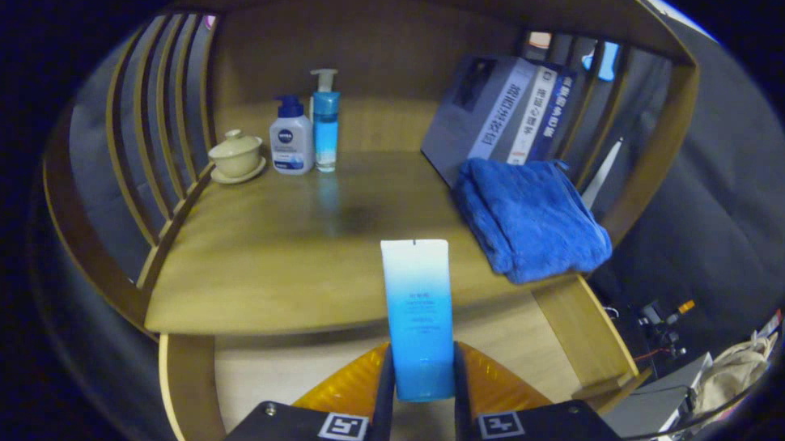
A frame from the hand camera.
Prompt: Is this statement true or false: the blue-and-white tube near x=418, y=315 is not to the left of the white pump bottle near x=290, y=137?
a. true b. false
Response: a

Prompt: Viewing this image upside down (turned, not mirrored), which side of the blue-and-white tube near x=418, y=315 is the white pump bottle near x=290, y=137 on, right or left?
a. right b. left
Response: a

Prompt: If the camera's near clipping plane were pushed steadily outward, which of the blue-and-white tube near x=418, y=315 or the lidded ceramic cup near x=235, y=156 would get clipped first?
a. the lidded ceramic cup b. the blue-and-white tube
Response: b

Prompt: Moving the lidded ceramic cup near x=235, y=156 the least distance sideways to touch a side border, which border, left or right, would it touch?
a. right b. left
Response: b

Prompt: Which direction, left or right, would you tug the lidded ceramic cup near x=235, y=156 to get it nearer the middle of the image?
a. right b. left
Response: a

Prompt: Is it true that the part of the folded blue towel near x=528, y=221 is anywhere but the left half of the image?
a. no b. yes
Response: b

